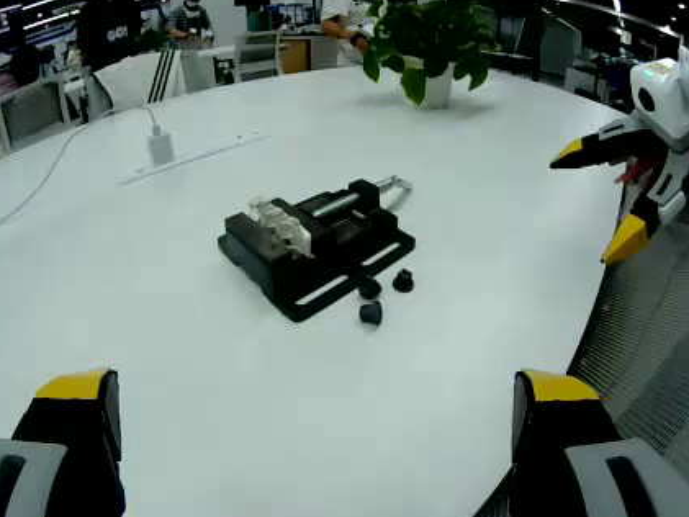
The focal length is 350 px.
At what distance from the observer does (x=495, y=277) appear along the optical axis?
308mm

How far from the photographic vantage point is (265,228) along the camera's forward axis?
28.2 cm

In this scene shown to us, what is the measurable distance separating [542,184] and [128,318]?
0.569 m

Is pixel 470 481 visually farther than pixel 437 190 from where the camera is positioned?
No

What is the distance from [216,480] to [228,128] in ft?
2.133

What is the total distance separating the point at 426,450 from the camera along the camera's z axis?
18.3cm

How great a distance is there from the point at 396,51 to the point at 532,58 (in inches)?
54.06

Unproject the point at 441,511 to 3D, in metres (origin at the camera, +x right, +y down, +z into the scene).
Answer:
(0.057, 0.143, 0.152)

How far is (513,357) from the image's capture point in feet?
0.773

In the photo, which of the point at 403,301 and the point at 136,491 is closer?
the point at 136,491

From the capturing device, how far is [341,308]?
0.275 metres

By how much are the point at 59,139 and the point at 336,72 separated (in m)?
1.028

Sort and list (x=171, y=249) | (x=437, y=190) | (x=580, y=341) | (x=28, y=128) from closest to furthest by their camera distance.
1. (x=580, y=341)
2. (x=171, y=249)
3. (x=437, y=190)
4. (x=28, y=128)

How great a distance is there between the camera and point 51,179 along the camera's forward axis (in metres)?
0.479

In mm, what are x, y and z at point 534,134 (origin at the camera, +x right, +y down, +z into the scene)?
(446, -272, 680)

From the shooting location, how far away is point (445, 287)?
0.973 ft

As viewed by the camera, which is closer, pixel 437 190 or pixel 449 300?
pixel 449 300

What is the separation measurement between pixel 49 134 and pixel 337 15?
5.370 ft

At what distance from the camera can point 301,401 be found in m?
0.209

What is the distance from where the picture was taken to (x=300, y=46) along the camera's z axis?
395.9cm

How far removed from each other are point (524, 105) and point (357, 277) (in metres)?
1.003

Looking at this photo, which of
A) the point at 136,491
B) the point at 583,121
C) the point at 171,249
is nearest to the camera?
the point at 136,491

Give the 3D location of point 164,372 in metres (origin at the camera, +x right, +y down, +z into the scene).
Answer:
(-0.126, 0.084, 0.215)
